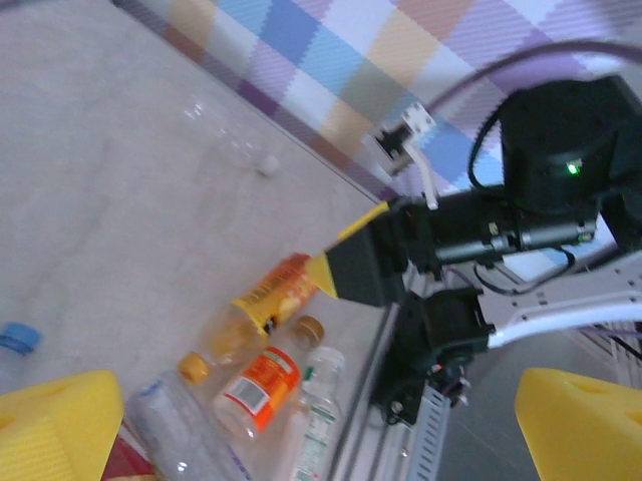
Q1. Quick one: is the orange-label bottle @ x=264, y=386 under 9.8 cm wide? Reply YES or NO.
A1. YES

